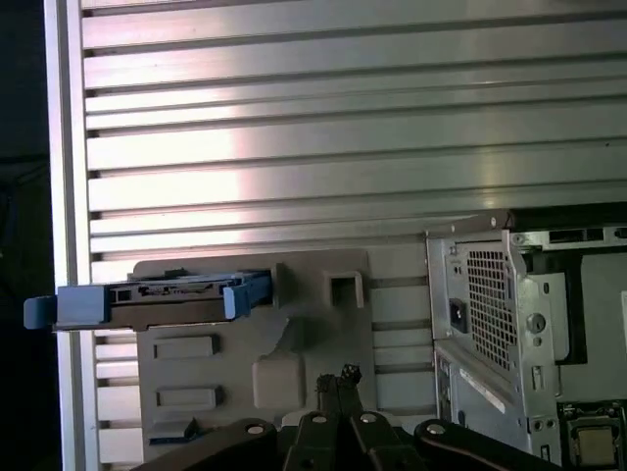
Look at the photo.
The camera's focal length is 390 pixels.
the camera and the surface at (418,64) less than 0.8 metres apart? Return a boolean.
=> true
How far from the surface at (418,64) is the surface at (259,30)?
=> 0.155 metres
depth from camera for the surface at (537,293)
=> 0.188 metres
